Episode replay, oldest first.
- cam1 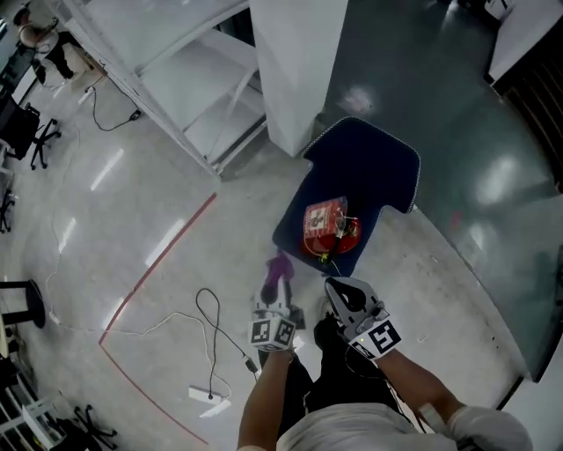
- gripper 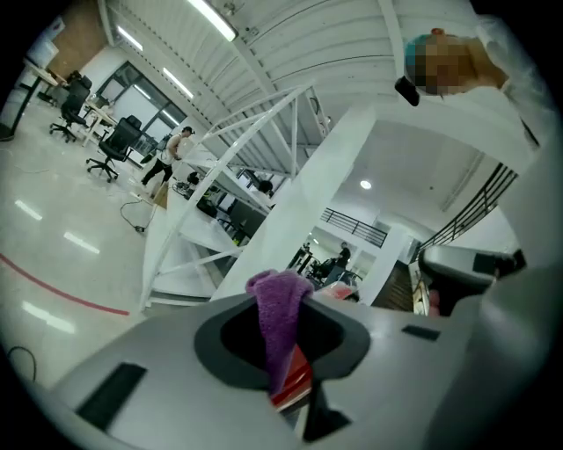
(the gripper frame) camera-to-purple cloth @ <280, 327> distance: 3 inches
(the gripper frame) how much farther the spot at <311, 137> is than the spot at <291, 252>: 8 inches
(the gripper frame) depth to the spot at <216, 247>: 31 inches
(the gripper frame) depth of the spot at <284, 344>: 3 inches
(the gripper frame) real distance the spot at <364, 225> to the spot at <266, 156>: 230 inches
